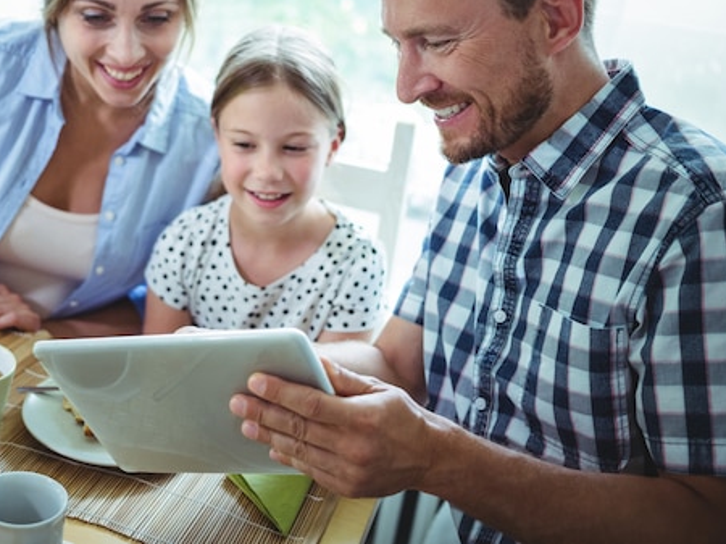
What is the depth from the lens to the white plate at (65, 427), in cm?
118.1
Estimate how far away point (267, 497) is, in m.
1.10
